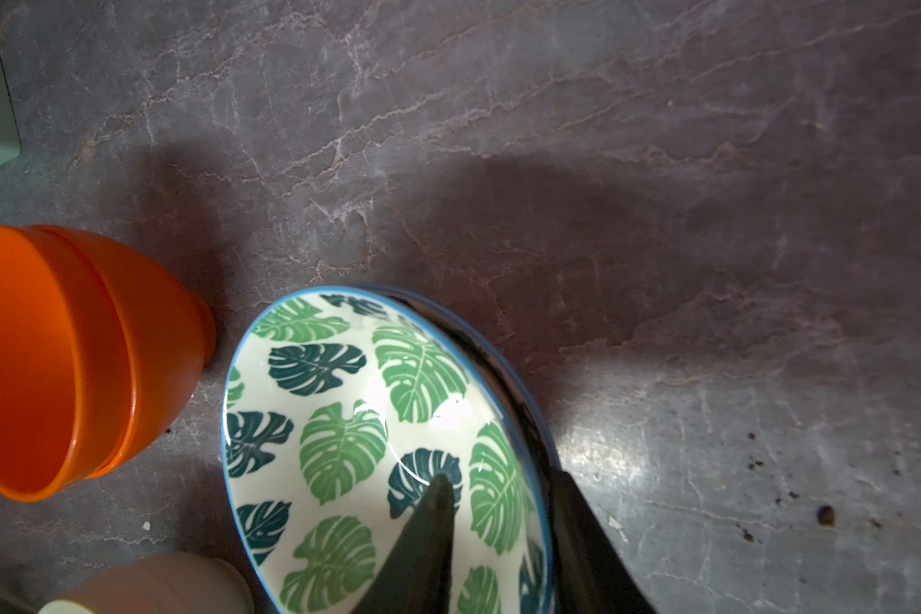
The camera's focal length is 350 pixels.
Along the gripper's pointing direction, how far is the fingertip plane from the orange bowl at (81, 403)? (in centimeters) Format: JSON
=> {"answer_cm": 3.8}
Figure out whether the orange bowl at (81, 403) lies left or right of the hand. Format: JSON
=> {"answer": "left"}
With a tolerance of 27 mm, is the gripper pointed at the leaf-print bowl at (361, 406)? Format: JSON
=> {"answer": false}
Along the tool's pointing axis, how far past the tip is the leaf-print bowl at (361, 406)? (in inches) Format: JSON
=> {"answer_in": 2.2}
